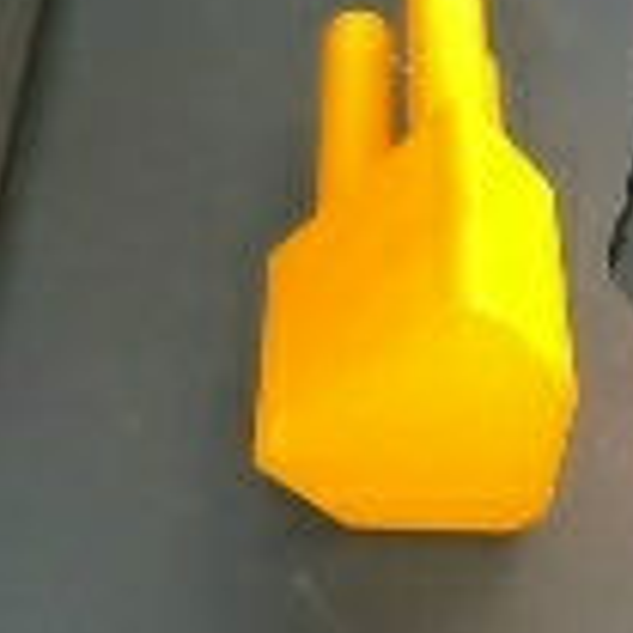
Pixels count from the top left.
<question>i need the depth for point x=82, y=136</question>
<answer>10.8 inches</answer>
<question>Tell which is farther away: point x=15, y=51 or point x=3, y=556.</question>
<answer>point x=15, y=51</answer>
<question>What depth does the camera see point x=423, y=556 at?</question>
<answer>8.8 inches</answer>
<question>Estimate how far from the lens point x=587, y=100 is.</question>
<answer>10.9 inches</answer>
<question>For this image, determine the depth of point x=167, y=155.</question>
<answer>10.7 inches</answer>
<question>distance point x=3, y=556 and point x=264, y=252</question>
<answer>3.4 inches</answer>
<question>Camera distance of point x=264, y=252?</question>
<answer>10.2 inches</answer>
